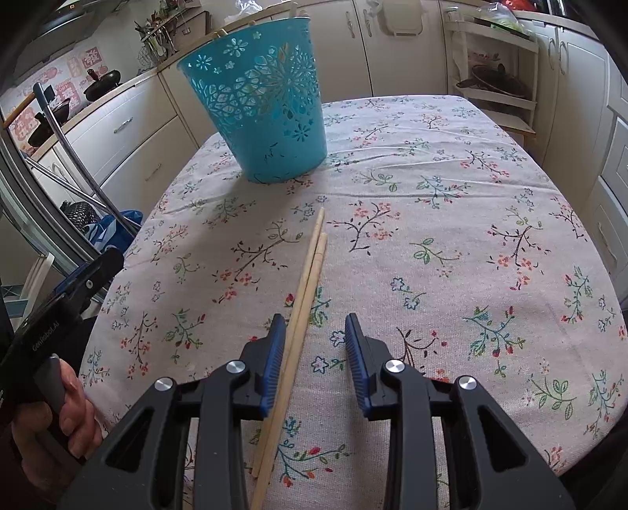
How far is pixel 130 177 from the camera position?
89.1 centimetres

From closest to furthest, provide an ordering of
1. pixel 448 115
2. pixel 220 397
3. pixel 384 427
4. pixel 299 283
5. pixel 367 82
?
pixel 220 397 < pixel 384 427 < pixel 299 283 < pixel 448 115 < pixel 367 82

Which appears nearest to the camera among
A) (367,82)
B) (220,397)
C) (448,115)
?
(220,397)

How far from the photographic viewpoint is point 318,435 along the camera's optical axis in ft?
0.321

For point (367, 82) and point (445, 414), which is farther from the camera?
point (367, 82)

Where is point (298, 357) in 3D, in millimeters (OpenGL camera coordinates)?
(-10, -53, -127)

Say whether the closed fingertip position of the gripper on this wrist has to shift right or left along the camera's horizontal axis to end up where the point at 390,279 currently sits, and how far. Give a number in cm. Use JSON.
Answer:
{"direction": "right", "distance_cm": 4.5}

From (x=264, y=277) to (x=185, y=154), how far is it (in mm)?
1505

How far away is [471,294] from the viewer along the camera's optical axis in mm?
122

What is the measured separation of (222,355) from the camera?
0.137 metres

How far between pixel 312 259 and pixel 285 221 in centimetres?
5.2

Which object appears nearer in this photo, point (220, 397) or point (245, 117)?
point (220, 397)

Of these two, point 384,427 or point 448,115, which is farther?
point 448,115

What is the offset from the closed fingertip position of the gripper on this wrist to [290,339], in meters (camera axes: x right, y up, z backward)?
(-0.016, -0.008, -0.005)

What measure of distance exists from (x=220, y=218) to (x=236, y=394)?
7.67 inches

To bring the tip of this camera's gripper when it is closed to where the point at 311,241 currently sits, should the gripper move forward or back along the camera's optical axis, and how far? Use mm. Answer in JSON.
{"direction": "forward", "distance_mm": 49}

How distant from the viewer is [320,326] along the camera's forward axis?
0.137 meters

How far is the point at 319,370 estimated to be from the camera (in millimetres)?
120

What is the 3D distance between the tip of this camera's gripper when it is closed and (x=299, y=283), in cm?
3.9

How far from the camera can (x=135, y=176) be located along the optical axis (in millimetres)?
920

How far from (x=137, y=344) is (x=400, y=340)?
0.657 ft

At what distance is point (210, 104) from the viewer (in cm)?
17.0

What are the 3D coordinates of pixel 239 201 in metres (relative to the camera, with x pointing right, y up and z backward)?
(-0.079, 0.064, -0.237)

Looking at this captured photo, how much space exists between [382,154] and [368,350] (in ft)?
0.699

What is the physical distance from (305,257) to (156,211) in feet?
0.815

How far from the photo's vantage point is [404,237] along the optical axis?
0.529ft

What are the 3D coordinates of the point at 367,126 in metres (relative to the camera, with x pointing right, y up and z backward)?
(0.070, 0.184, -0.282)
